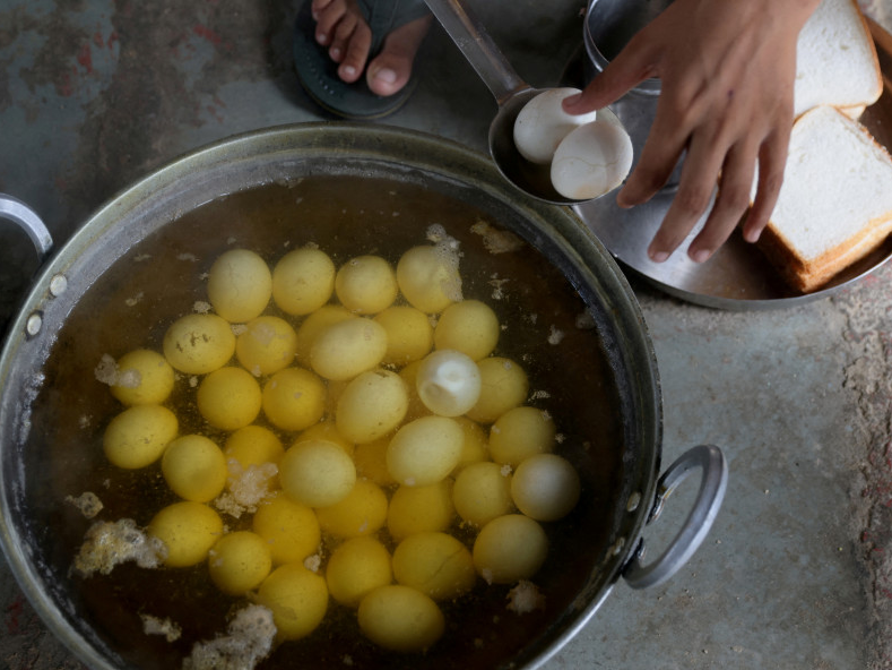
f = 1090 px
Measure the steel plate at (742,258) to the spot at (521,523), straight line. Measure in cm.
The distance is about 29.6 cm.

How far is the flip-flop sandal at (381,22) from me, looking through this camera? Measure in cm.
Roughly 80.9 cm.

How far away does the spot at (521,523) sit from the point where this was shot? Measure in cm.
Roughly 62.6 cm.

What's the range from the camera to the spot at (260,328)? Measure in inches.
Roughly 26.2 in from the viewpoint.

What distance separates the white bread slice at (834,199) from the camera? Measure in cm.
Roughly 77.2 cm.

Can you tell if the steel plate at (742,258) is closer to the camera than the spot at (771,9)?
no

